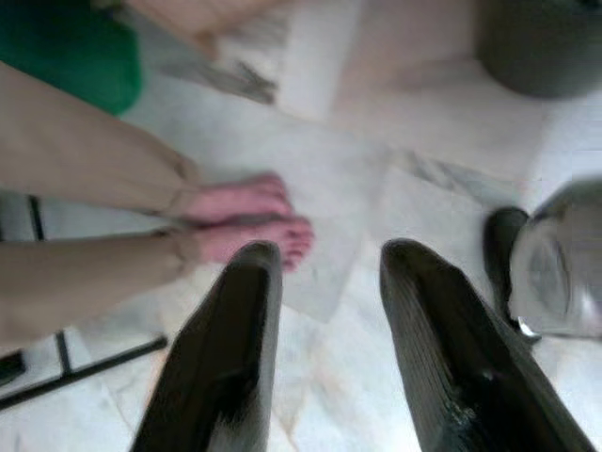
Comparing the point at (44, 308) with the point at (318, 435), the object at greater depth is the point at (318, 435).
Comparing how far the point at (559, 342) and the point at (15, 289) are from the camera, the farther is the point at (559, 342).
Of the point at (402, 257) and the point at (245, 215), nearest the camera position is the point at (402, 257).
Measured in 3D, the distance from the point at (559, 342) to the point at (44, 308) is 66 cm.
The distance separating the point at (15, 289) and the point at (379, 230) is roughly 49 cm.
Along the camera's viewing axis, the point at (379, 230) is 64 cm out.
